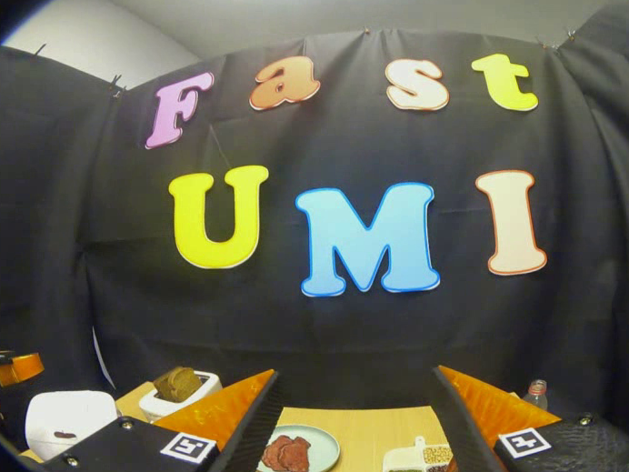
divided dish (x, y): (418, 463)
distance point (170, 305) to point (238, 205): 13.8in.
